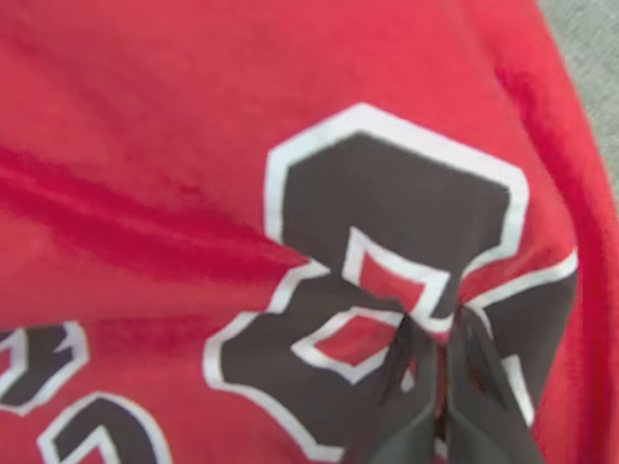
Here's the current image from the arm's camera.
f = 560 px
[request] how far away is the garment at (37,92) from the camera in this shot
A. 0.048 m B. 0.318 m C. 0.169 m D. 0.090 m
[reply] D. 0.090 m
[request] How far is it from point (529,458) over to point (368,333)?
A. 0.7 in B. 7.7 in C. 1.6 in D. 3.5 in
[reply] C. 1.6 in
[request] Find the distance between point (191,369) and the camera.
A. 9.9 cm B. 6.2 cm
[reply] A. 9.9 cm
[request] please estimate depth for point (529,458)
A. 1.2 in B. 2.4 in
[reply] B. 2.4 in
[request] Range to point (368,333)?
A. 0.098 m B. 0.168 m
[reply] A. 0.098 m
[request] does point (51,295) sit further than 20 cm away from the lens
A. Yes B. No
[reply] B. No
